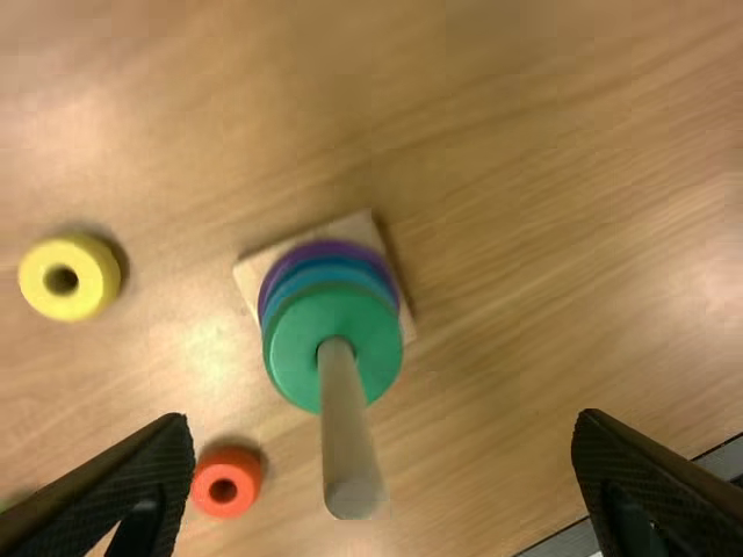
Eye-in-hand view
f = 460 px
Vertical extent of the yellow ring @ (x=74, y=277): 2.0 cm
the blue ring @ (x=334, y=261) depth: 21.7 cm
